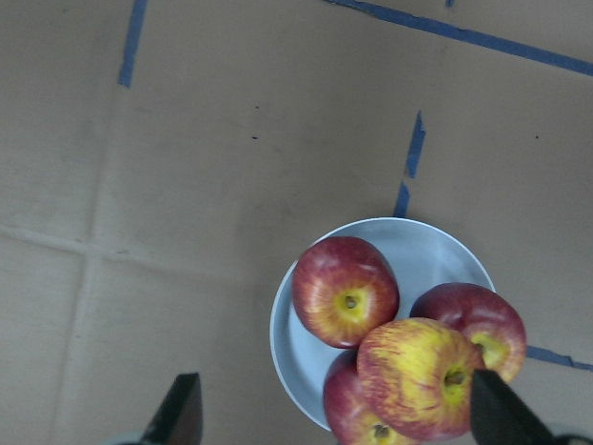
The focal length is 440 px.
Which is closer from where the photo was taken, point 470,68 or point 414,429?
point 414,429

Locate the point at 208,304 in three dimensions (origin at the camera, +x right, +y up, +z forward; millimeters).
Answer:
(-71, -67, 360)

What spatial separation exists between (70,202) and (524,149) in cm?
36.5

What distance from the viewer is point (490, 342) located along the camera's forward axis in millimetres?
293

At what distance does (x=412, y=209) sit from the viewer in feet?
1.156

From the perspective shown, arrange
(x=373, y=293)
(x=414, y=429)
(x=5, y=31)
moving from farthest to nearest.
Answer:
(x=5, y=31) → (x=373, y=293) → (x=414, y=429)

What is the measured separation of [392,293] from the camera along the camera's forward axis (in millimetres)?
290

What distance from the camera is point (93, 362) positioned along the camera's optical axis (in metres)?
0.364

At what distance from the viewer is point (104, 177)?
35.0 centimetres

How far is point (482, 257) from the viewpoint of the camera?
356 millimetres

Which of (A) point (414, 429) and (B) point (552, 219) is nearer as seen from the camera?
(A) point (414, 429)

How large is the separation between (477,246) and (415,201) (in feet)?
0.207

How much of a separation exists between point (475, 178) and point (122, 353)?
320 millimetres

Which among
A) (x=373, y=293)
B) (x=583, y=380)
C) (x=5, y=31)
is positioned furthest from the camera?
(x=583, y=380)

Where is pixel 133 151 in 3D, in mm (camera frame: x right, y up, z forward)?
(-128, 56, 348)

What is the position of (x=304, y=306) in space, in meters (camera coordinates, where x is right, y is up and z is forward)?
(0.005, -0.056, 0.295)

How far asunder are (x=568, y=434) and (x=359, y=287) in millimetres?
251

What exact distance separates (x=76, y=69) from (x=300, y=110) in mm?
176

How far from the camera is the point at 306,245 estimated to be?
35.5cm

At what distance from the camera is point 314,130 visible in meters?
0.347

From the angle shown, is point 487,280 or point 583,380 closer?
point 487,280

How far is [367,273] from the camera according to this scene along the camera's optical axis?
286 mm

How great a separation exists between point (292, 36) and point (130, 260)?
0.717ft
